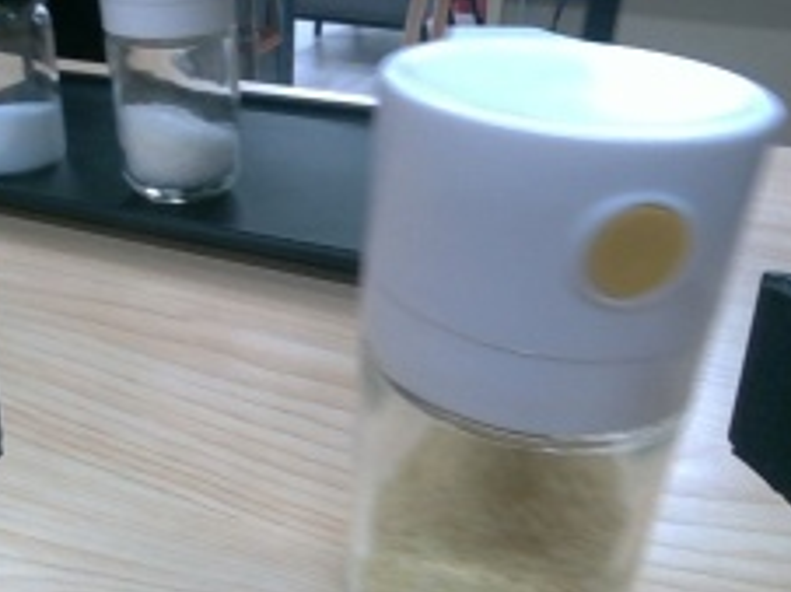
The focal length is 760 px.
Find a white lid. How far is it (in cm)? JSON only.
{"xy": [572, 152], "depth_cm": 9.6}
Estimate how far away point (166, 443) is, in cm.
23.3
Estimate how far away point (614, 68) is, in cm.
12.3
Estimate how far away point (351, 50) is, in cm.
361.7
